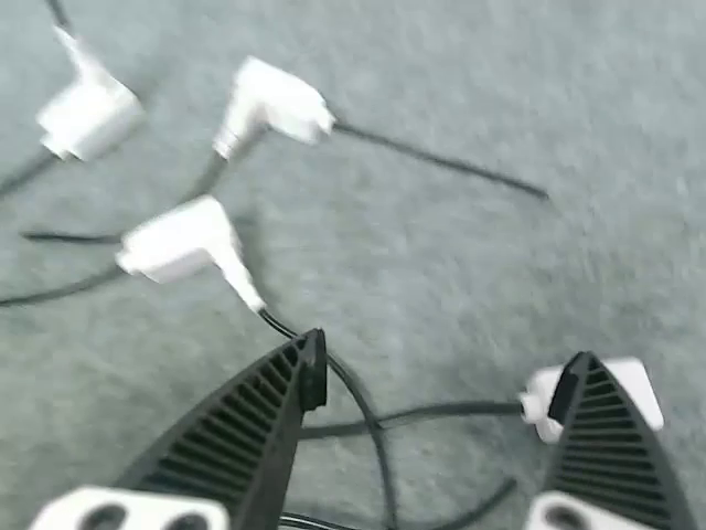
Report the depth value at the surface at (94, 64).
[A] 11.0 in
[B] 1.3 in
[C] 5.4 in
[D] 2.6 in
Answer: [A] 11.0 in
Of the surface at (317, 434) and the surface at (20, 128), which sits deeper in the scene?
[A] the surface at (20, 128)
[B] the surface at (317, 434)
Answer: [A] the surface at (20, 128)
Let me know the depth of the surface at (284, 326).
[A] 23.8 in
[B] 6.1 in
[C] 15.1 in
[D] 9.6 in
Answer: [D] 9.6 in
Depth-wise, the surface at (98, 508) or the surface at (317, 32): which comes first?
[A] the surface at (98, 508)
[B] the surface at (317, 32)
Answer: [A] the surface at (98, 508)
Quick one: depth of the surface at (472, 181)?
[A] 106.6 in
[B] 24.2 in
[C] 11.5 in
[D] 50.8 in
Answer: [C] 11.5 in
Estimate the real-world distance between the surface at (20, 128) and the surface at (98, 508).
[A] 12.9 in
[B] 4.4 in
[C] 7.5 in
Answer: [A] 12.9 in
